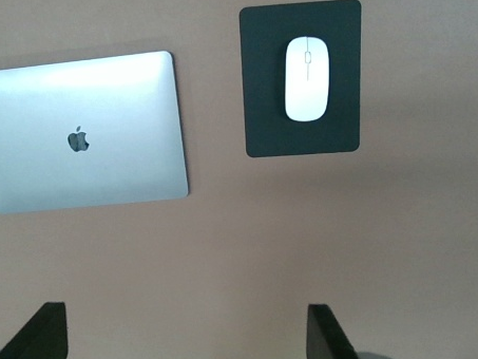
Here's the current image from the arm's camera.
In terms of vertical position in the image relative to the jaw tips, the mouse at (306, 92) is further up.
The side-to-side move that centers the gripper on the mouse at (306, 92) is 5 inches right.
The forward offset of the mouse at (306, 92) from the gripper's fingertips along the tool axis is 16 inches.
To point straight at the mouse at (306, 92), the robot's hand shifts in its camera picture up.
